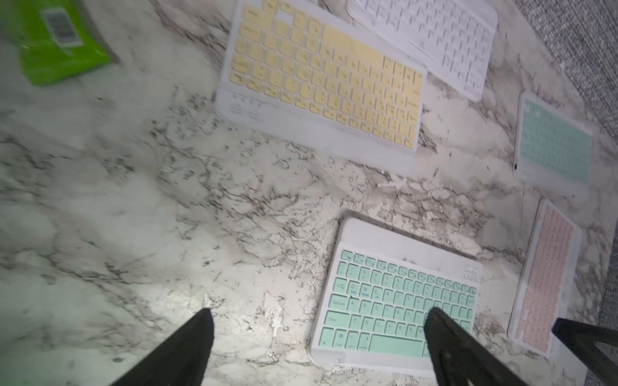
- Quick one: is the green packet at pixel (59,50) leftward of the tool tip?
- Yes.
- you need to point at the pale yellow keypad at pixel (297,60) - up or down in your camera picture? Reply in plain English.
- From the wrist cam's viewpoint, getting the tool on the pale yellow keypad at pixel (297,60) means going up.
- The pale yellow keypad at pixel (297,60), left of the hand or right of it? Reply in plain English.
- With respect to the fingers, the pale yellow keypad at pixel (297,60) is located on the left.
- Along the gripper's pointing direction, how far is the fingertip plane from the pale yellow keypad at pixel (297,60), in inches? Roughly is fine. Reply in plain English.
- Counting only the direction the gripper points, the pale yellow keypad at pixel (297,60) is ahead of the jaw tips by 8 in.
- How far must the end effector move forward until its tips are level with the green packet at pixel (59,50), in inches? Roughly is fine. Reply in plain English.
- In the gripper's forward direction, the gap from the tips to the green packet at pixel (59,50) measures 5 in.
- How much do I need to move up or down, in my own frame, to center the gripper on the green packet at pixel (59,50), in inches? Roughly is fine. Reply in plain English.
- The gripper-frame vertical offset from the gripper line to the green packet at pixel (59,50) comes out to 4 in up.
